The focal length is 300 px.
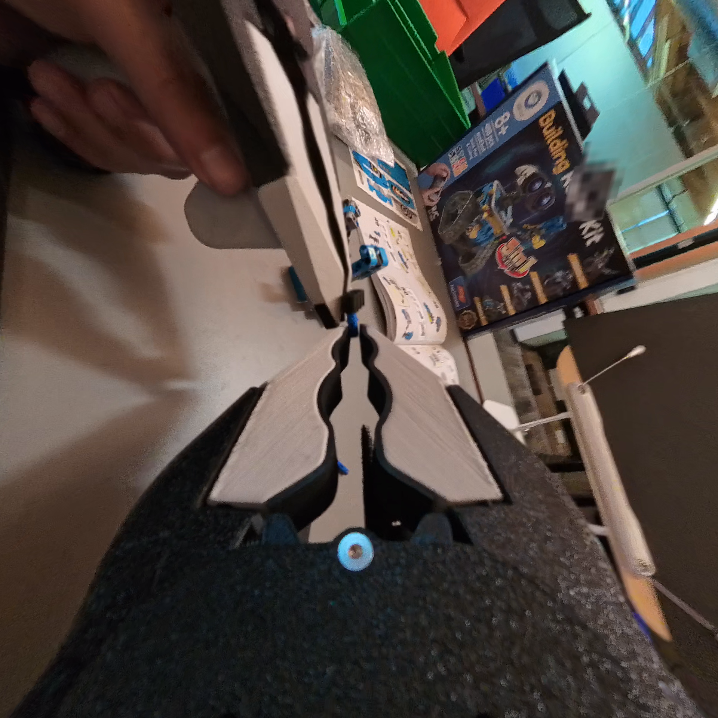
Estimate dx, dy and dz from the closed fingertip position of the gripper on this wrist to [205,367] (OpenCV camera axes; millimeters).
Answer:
(-89, 20, 24)

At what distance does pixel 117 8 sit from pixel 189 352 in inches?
5.19

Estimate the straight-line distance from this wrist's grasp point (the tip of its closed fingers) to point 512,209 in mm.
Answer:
419

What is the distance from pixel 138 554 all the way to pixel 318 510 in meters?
0.036

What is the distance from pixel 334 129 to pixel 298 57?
0.893ft

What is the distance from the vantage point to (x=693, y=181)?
318.3 cm

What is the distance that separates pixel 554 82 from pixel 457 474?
0.573 metres

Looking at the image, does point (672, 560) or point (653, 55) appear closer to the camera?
point (672, 560)

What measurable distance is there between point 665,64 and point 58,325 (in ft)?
17.975

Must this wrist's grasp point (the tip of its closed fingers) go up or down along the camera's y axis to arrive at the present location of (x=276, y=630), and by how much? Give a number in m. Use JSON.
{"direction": "down", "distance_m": 0.054}

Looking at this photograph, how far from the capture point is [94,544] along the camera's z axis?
122mm

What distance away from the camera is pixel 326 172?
0.136 meters

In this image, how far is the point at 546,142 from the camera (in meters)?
0.411

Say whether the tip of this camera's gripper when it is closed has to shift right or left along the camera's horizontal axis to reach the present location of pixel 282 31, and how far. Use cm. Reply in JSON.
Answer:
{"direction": "left", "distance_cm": 2.7}

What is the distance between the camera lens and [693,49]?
3033mm

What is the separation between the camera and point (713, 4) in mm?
2686

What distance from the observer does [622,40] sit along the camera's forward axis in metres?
3.220

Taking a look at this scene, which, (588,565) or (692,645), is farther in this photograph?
(692,645)

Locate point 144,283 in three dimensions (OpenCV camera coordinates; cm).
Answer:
(-11.7, -4.1, 16.5)

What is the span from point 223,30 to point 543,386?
4404mm

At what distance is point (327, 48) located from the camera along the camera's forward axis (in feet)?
1.095

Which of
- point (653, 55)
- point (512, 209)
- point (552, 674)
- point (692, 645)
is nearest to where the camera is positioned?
point (552, 674)

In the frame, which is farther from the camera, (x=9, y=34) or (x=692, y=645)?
(x=692, y=645)

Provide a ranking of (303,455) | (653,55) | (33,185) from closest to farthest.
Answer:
(303,455), (33,185), (653,55)

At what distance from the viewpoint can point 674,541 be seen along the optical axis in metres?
0.317

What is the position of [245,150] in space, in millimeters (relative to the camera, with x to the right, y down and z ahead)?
(-37, -68, 99)

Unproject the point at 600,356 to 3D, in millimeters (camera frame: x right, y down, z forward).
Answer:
(318, -4, 396)
